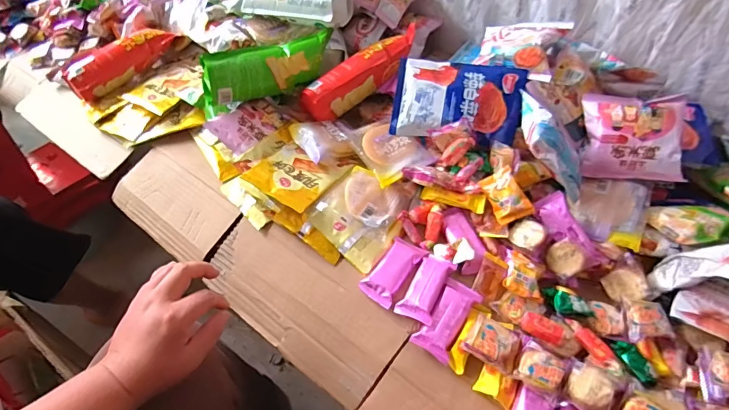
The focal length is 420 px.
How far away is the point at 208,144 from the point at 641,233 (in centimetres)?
61.7

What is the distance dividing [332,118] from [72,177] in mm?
828

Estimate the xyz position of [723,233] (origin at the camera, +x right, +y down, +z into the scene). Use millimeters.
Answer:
(415, 33, 548)

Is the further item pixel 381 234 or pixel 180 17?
pixel 180 17

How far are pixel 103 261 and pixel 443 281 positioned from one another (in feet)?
3.208

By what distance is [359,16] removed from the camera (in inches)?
30.93

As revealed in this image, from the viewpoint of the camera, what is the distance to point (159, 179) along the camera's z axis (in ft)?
2.104

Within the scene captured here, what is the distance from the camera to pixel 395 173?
0.587 meters

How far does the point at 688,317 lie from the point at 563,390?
169mm

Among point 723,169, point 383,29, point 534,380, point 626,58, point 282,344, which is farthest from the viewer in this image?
point 383,29

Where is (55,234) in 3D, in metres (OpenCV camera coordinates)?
(-0.529, 0.051, 0.660)

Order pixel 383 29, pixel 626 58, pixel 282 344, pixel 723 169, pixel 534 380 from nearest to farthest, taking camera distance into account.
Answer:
pixel 534 380 → pixel 282 344 → pixel 723 169 → pixel 626 58 → pixel 383 29

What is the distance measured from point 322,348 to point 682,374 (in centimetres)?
38.8

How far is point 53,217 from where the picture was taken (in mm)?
940

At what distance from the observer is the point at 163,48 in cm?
76.1

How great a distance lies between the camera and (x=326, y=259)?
54.9cm

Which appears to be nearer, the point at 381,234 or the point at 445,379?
the point at 445,379

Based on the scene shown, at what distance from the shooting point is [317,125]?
64.3cm

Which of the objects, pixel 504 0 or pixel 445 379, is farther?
pixel 504 0

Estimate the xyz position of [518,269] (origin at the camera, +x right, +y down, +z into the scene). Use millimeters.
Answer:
(178, 77, 526)

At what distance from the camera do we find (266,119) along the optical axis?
0.642 m

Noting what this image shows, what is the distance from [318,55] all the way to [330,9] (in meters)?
0.070

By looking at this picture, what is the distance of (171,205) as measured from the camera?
2.022 feet
